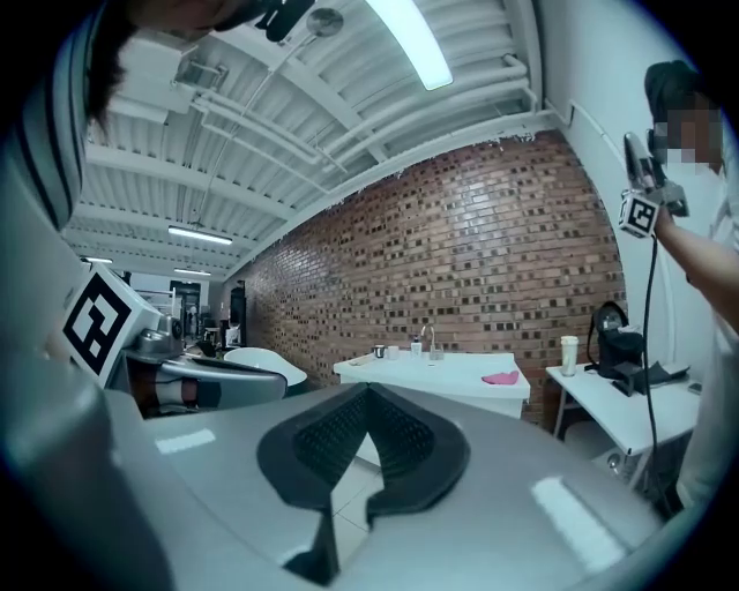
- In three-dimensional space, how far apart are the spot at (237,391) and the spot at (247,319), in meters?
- 3.968 meters.
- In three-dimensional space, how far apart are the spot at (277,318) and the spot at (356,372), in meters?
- 1.990 meters.
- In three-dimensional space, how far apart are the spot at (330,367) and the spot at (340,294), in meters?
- 0.767 meters.
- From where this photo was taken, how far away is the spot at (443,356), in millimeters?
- 1085 millimeters.
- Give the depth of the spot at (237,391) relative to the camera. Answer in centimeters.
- 10.7 centimeters.
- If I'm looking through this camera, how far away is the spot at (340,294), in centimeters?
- 173.4 centimeters.
